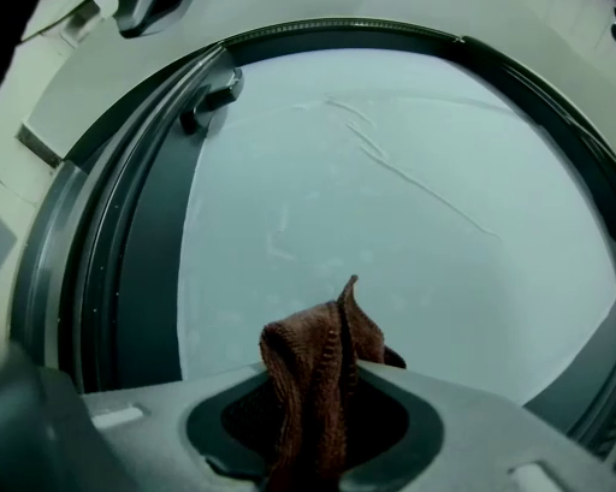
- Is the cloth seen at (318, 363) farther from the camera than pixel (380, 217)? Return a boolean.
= False
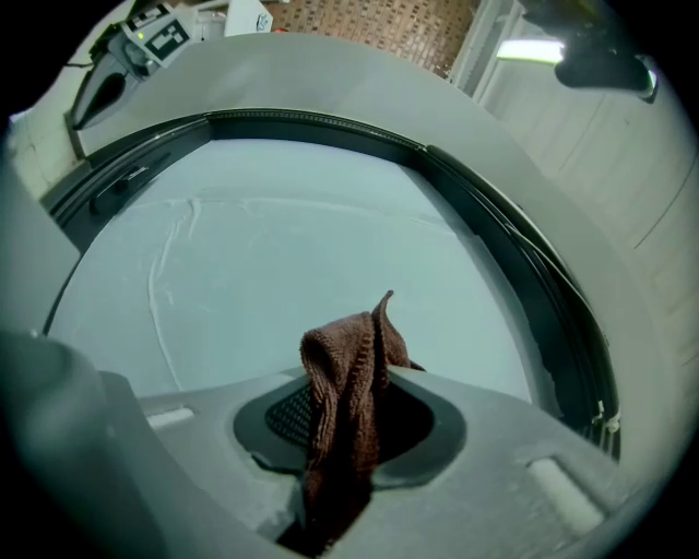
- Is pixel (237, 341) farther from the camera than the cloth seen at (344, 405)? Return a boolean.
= True
